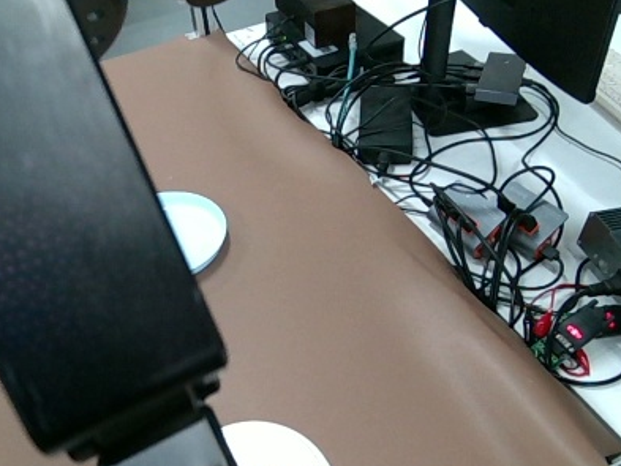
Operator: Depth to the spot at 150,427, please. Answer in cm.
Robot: 10.5 centimeters.
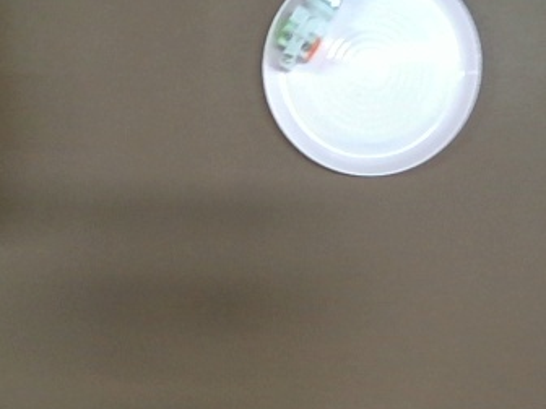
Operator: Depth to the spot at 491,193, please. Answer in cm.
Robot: 56.0 centimeters.
